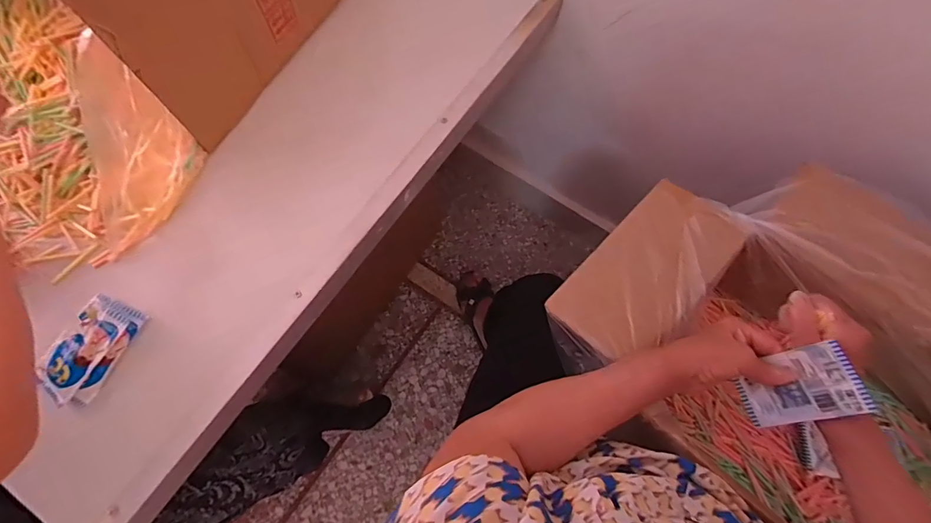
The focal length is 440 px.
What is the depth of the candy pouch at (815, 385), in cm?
42.4
